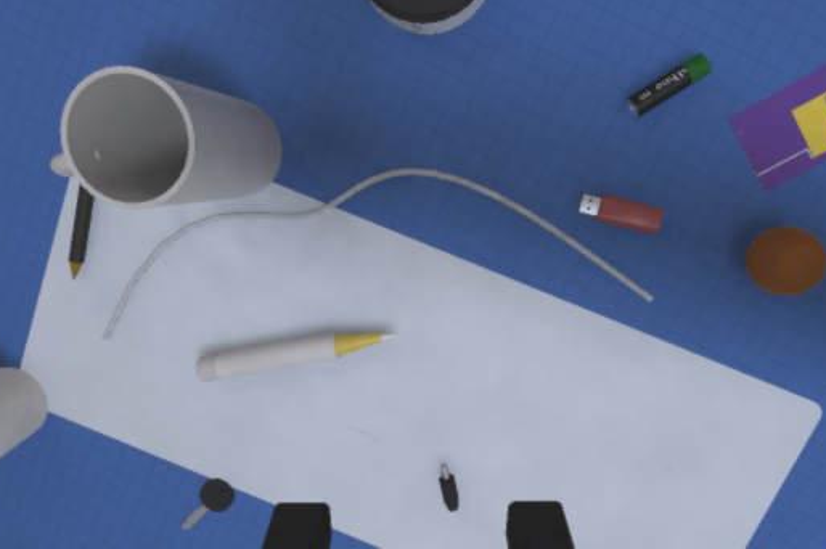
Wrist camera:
Q: Relative to the TCP, is the plug at column 622, row 212 off to the right?
A: Yes
Q: I need to line up with the marker at column 283, row 355. How far sideways?
A: 9.7 centimeters to the left to line up with the marker at column 283, row 355.
Q: Along the approach vector, what's the offset from the TCP to the plug at column 449, row 488?
A: Close to 21.4 centimeters.
